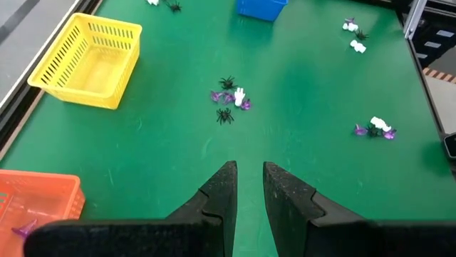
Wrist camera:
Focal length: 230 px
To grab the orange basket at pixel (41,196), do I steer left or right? Left.
